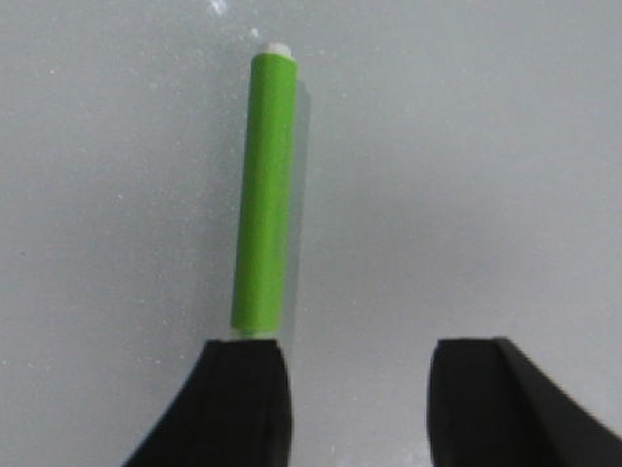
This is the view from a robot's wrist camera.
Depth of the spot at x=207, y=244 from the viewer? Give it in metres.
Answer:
0.24 metres
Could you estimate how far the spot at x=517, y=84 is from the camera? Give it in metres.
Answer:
0.23 metres
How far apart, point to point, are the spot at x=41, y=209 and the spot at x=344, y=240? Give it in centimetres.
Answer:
11 centimetres
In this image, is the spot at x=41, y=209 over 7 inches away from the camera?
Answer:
yes
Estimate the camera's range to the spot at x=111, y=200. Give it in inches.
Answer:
9 inches
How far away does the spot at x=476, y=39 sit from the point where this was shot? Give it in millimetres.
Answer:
237 millimetres
